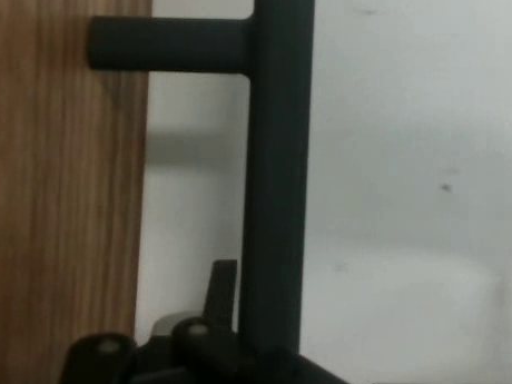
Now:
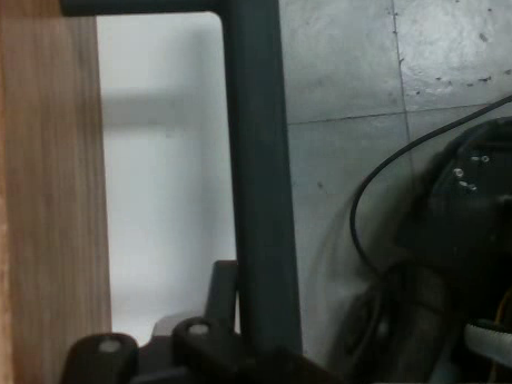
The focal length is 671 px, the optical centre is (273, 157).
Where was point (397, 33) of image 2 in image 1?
out of view
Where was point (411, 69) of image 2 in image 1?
out of view
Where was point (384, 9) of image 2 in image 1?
out of view
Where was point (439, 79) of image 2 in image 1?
out of view
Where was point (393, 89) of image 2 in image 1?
out of view
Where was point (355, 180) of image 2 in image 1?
out of view
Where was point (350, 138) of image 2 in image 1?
out of view
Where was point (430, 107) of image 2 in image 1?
out of view
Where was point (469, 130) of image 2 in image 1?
out of view
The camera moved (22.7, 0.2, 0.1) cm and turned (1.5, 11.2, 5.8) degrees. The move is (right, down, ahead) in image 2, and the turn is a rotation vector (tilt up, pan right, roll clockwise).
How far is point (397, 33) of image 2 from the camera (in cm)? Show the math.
Match in image 1: out of view, so can't triangulate
Depth by eye: about 75.3 cm
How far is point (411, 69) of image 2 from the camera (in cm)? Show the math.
Match in image 1: out of view, so can't triangulate
Depth by eye: about 75.1 cm
